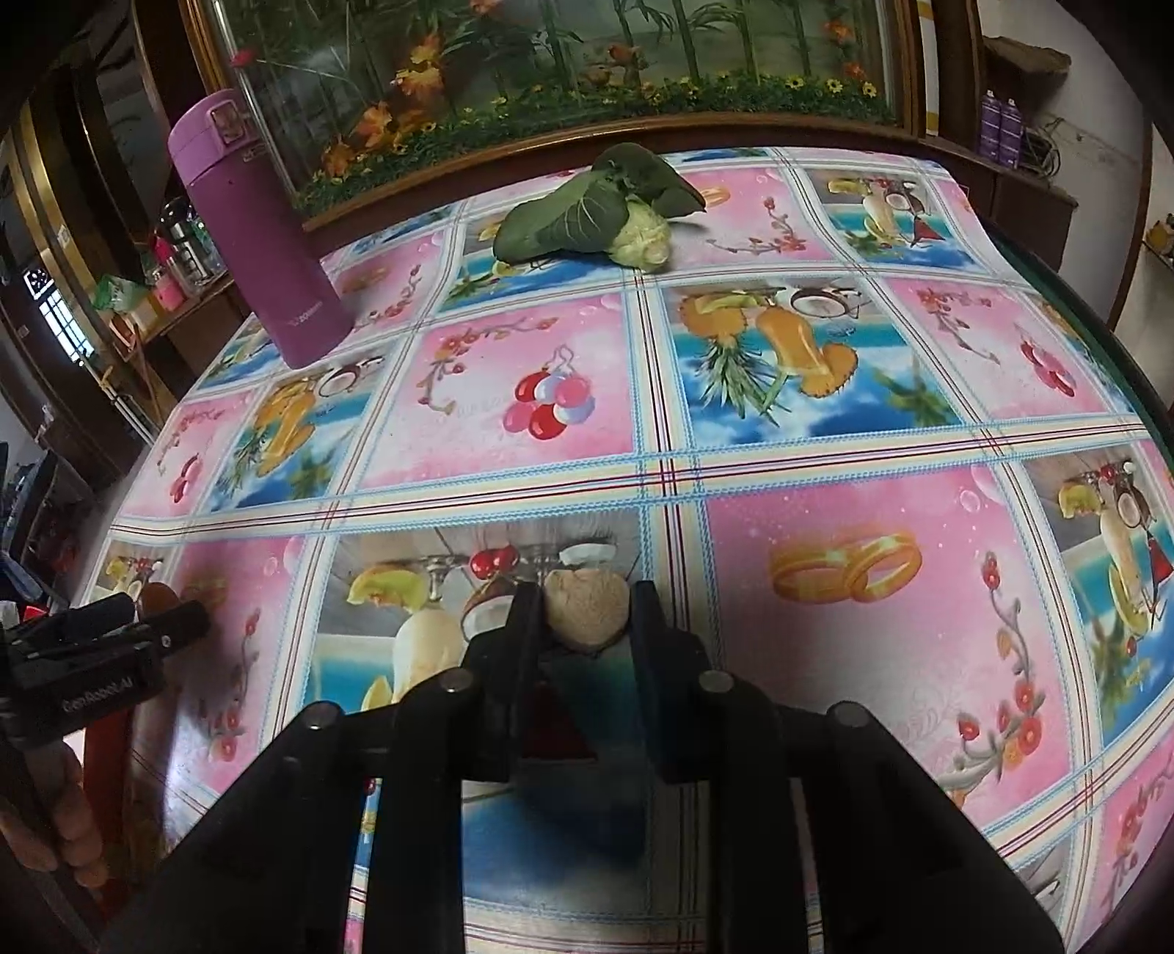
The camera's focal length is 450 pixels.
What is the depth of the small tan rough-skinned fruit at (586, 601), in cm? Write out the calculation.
Physical size: about 2.4 cm
Edges: (586, 568), (586, 652)
Size in pixels = 652 - 568 = 84 px
Distance = focal length * physical size / size in pixels = 450 * 2.4 / 84 = 12.9 cm
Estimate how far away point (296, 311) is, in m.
0.256
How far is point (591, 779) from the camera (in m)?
0.101
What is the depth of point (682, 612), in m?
0.125
